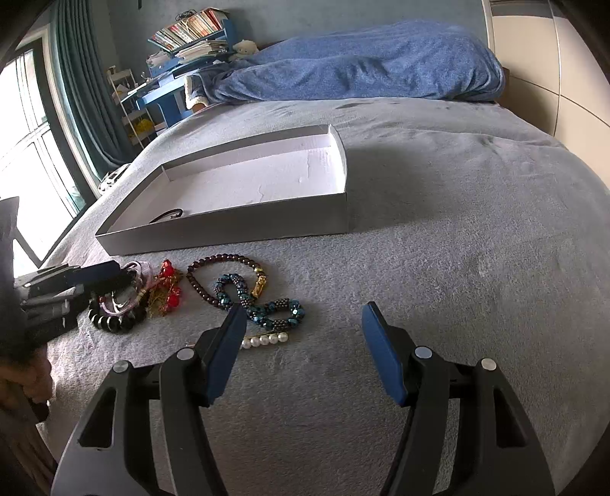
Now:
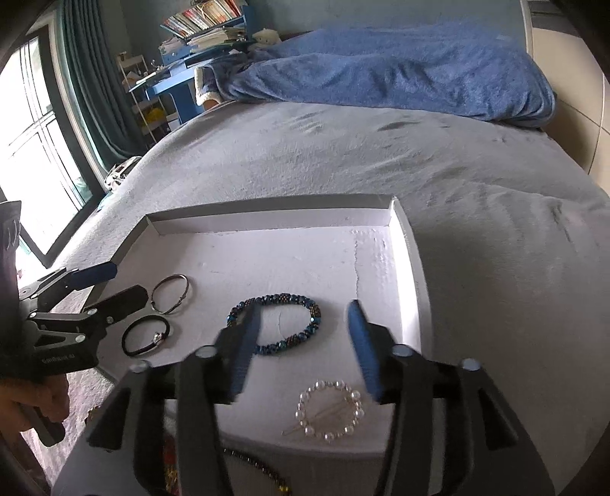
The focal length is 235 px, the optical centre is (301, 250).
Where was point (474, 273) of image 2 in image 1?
[393, 161]
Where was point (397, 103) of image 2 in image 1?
[359, 94]
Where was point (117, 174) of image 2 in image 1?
[110, 180]
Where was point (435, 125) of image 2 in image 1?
[385, 103]
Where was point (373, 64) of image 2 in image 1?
[337, 63]
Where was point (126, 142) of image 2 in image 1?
[117, 153]
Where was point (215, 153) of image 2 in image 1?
[209, 137]
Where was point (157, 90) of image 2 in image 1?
[147, 100]
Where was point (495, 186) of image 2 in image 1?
[427, 130]
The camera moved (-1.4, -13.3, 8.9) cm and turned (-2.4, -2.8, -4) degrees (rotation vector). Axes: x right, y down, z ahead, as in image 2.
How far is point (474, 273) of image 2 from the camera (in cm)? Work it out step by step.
Match in image 1: (393, 161)
Lens distortion: too large to triangulate
Depth ≈ 16.2 cm
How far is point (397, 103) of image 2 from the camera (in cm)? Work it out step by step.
Match in image 1: (359, 94)
Lens distortion: too large to triangulate
Depth ≈ 59.5 cm
